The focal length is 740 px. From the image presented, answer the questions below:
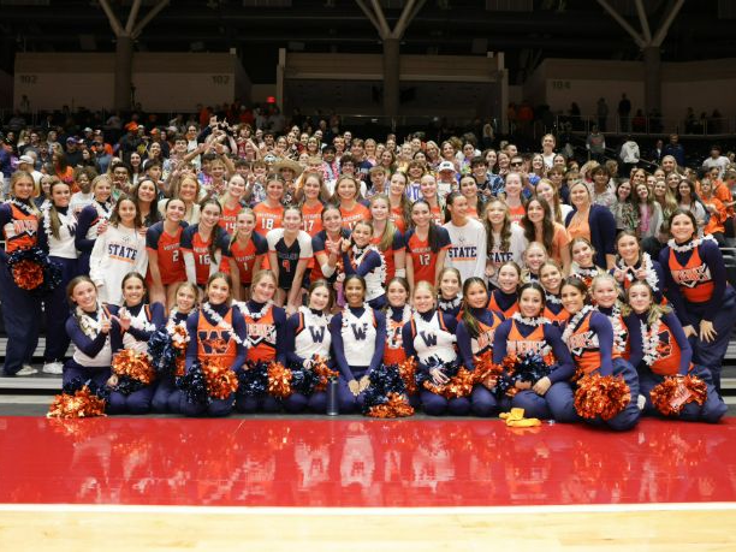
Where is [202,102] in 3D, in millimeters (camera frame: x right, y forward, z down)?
(-5637, 25178, -5904)

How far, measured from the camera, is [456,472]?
4.06 metres

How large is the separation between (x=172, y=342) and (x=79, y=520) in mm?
2262

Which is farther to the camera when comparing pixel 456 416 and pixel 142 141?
pixel 142 141

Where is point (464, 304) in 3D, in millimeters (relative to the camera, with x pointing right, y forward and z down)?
(758, 5765, 226)

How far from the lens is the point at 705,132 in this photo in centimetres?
2245

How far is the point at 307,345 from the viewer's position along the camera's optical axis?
19.2ft

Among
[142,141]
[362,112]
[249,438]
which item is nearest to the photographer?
[249,438]

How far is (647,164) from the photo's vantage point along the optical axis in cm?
1688

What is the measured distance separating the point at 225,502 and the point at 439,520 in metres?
1.03

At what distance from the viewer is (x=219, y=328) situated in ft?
18.2

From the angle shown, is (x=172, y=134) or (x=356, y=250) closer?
(x=356, y=250)

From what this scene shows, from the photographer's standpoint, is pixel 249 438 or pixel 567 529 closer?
pixel 567 529

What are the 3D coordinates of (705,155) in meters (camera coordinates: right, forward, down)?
(9.16, 19.97, -3.27)

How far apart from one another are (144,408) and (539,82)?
2353cm

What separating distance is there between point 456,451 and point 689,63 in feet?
80.7

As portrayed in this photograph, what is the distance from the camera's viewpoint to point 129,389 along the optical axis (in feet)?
18.1

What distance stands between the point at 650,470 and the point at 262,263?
11.3 feet

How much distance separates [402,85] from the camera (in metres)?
26.4

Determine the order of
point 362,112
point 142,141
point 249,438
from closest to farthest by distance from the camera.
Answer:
point 249,438, point 142,141, point 362,112

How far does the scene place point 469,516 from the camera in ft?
11.0

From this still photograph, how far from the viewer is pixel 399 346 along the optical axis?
581 cm

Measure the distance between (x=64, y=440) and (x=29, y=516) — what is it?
1.42 m
